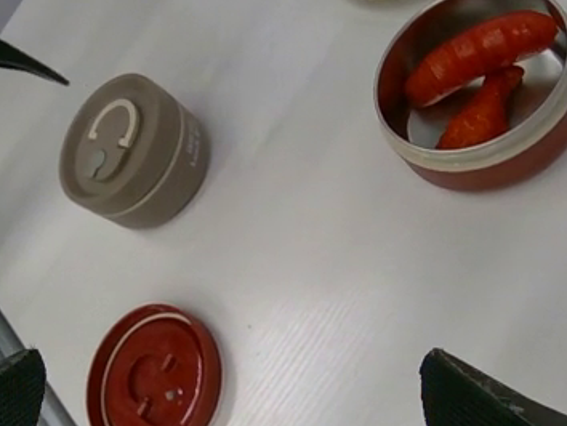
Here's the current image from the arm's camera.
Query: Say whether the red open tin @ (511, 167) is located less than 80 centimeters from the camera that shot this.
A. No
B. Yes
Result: B
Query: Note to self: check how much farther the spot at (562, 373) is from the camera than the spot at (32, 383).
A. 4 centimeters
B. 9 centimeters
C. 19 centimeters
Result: C
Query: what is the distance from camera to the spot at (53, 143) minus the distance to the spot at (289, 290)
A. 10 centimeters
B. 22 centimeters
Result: B
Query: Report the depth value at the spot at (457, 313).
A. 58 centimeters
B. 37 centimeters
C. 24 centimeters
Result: B
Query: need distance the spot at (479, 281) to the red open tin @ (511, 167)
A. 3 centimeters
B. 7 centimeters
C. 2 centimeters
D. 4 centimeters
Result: B
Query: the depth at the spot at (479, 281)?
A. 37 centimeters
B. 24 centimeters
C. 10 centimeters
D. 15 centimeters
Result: A
